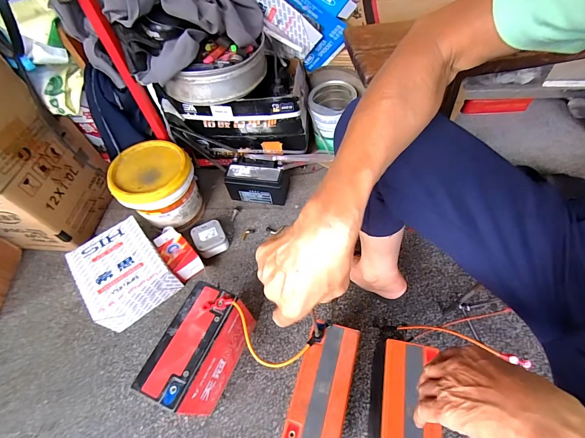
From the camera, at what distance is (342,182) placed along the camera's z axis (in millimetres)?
251

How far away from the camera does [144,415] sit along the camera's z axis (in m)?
0.574

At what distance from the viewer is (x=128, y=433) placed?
0.559 m

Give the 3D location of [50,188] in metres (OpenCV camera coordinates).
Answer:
(-0.519, -0.066, 0.683)

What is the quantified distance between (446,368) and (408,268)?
430 mm

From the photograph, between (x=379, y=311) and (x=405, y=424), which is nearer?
(x=405, y=424)

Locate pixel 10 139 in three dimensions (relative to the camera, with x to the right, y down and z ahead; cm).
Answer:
(-51.2, -14.4, 58.4)

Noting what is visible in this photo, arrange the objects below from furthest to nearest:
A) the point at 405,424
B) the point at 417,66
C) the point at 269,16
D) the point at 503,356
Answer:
the point at 269,16 → the point at 503,356 → the point at 405,424 → the point at 417,66

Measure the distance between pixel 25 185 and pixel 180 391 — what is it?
0.519 metres

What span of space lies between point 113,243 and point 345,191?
2.028 feet

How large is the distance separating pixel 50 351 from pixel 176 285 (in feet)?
0.909

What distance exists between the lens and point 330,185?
0.255 m

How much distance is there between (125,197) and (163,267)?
0.165m

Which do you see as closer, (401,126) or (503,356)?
(401,126)

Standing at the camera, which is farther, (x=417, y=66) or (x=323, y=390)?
(x=323, y=390)

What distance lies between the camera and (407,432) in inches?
15.27

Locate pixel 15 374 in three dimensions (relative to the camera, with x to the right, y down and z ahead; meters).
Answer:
(-0.547, 0.309, 0.630)

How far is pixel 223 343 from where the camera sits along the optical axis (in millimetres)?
520

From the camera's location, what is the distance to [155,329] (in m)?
0.660

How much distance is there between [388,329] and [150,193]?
0.571 metres

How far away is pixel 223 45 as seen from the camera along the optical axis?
2.140 feet

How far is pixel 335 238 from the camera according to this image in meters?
0.243

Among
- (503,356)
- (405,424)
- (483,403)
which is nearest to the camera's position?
(483,403)
